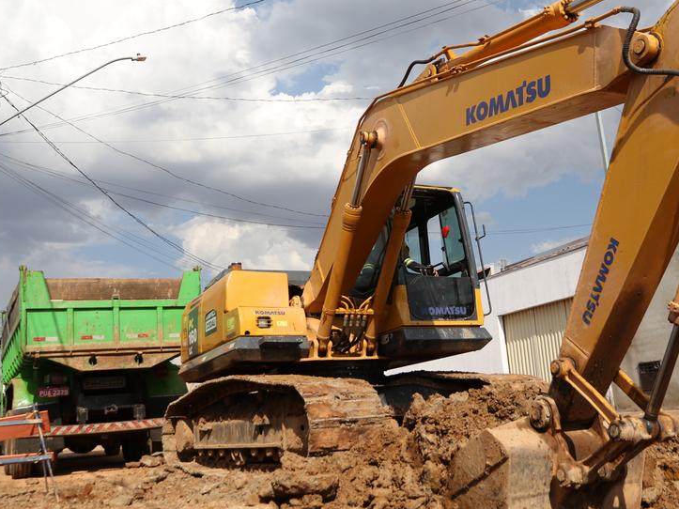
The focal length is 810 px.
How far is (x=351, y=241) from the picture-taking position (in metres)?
7.44

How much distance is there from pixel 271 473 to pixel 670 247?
4210mm

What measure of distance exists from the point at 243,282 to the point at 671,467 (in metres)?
4.35

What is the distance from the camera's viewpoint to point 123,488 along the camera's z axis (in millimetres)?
8818

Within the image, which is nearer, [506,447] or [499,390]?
[506,447]

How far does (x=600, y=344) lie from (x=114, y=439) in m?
10.3

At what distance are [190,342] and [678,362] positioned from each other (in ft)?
29.8

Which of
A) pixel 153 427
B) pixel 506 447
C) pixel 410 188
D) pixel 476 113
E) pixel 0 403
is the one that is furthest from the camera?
pixel 0 403

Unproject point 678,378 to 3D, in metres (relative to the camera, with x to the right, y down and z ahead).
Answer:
(6.21, 2.29, 14.51)

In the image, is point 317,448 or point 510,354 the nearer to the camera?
point 317,448

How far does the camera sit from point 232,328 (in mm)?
8154

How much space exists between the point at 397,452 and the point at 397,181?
2227mm

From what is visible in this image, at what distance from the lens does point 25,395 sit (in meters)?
13.4

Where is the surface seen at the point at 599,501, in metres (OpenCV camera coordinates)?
(1.57, 1.49, 4.85)

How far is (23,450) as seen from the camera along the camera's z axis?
533 inches

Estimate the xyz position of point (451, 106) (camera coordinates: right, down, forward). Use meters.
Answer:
(0.84, -1.11, 5.96)

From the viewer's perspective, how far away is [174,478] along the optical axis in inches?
369

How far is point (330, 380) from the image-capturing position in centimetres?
742

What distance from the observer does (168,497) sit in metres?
8.33

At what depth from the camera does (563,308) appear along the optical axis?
18.4 meters

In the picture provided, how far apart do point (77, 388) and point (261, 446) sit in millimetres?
6189

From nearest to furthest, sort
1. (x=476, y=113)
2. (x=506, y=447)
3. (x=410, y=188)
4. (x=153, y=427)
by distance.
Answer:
(x=506, y=447) → (x=476, y=113) → (x=410, y=188) → (x=153, y=427)

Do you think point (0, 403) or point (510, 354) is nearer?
point (0, 403)
